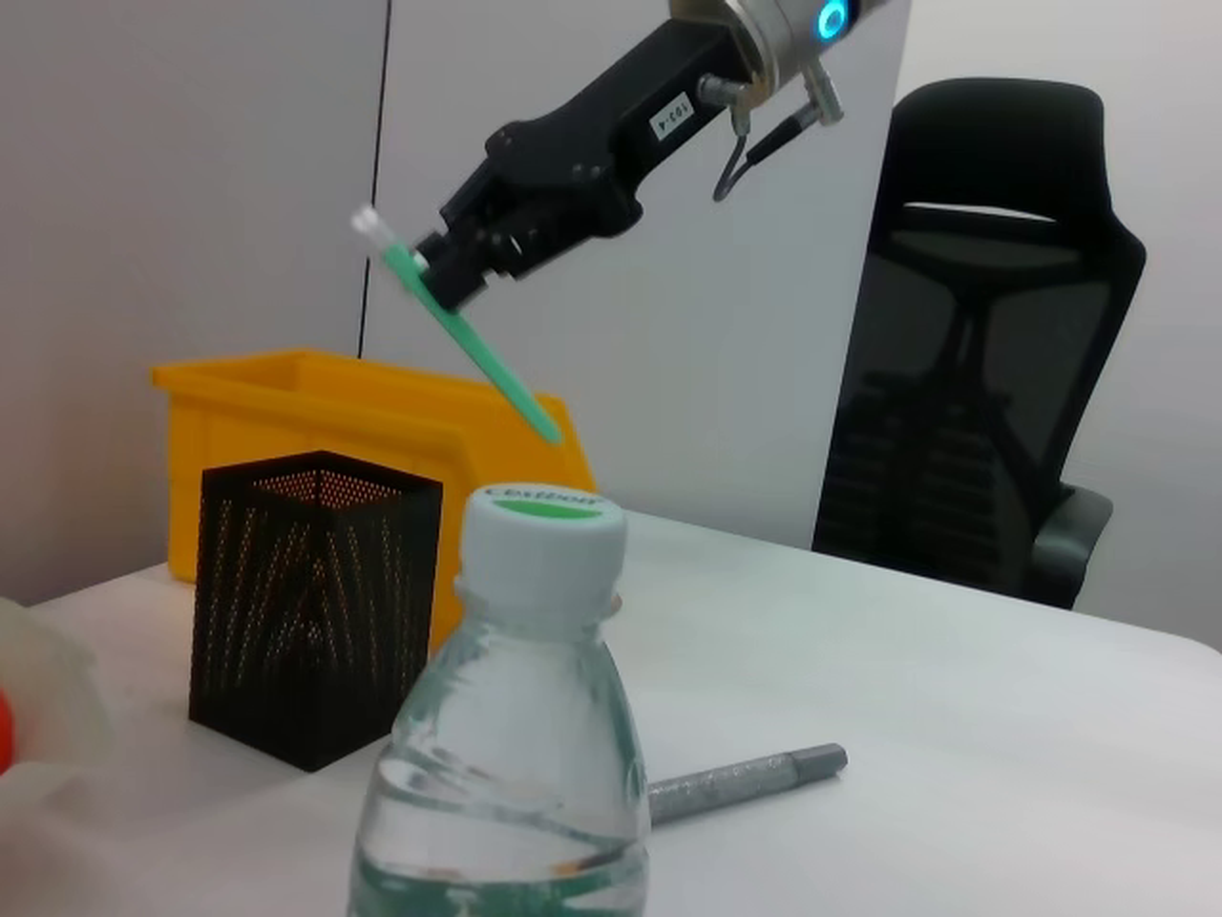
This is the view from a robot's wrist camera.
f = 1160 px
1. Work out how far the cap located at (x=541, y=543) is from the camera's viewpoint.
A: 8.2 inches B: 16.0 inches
A
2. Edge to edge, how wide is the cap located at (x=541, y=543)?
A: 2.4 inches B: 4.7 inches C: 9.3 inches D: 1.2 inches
D
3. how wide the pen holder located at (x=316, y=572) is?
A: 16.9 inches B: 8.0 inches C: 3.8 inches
C
